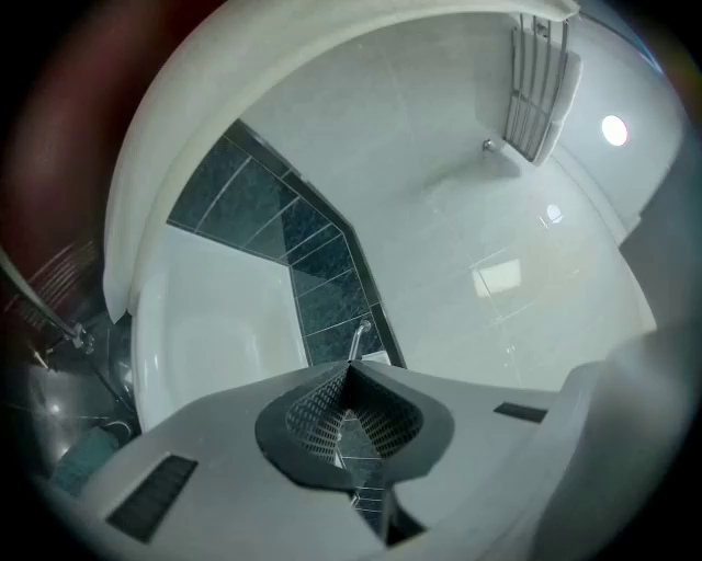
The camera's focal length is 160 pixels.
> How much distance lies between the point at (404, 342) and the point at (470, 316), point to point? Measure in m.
About 0.276 m
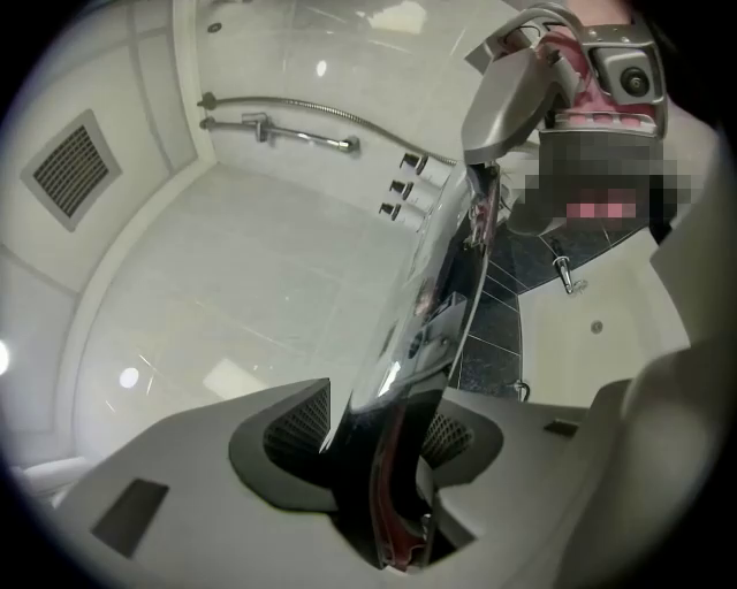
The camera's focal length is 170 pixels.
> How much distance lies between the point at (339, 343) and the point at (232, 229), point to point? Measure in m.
About 0.509 m
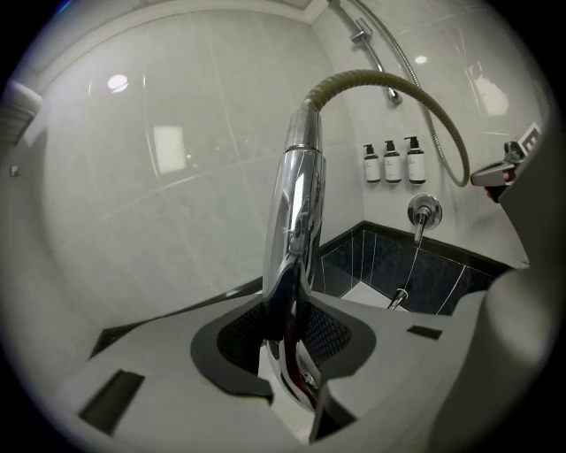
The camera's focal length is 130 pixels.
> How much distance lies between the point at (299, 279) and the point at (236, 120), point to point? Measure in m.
About 0.447 m
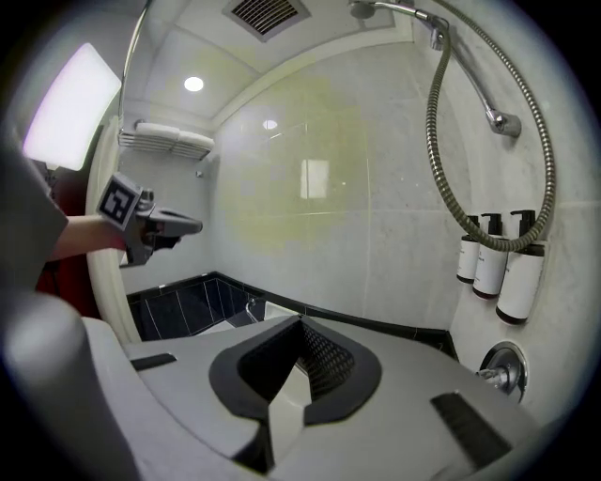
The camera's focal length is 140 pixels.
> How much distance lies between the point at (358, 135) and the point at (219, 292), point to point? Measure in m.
About 1.414 m
